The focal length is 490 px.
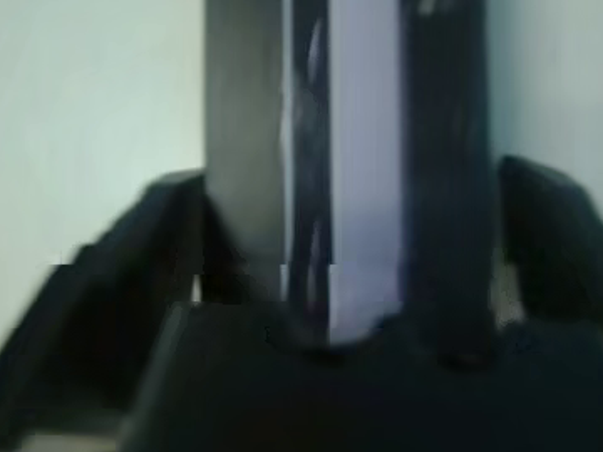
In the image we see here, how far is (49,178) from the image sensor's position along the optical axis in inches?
5.49

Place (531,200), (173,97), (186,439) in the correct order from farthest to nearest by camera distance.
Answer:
(173,97), (531,200), (186,439)

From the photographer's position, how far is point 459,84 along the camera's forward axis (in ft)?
0.300

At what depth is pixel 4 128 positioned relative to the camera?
14.5 centimetres

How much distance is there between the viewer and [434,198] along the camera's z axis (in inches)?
3.52

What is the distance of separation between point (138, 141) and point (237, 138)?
4.6 centimetres

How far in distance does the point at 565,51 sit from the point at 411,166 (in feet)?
0.169

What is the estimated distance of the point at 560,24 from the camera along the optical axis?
0.107 m

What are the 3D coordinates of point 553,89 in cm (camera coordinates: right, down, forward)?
(5.7, -3.1, 10.7)

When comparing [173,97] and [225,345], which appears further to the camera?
[173,97]

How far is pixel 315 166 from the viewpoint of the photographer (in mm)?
94

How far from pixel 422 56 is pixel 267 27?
0.031m

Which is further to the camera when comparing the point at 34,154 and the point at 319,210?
the point at 34,154

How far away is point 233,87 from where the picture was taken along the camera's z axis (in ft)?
0.328

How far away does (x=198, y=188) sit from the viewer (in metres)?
0.101

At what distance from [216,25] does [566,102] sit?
7.8 centimetres

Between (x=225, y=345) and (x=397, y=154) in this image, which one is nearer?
(x=225, y=345)

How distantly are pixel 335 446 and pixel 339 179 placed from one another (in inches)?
2.18

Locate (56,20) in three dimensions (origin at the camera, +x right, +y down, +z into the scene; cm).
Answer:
(-6.7, -5.7, 14.4)

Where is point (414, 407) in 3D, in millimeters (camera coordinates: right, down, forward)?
(11, 18, 48)

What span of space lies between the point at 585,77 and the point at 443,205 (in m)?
0.051

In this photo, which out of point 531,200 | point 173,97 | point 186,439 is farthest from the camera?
point 173,97

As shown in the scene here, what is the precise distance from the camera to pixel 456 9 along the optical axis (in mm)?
93
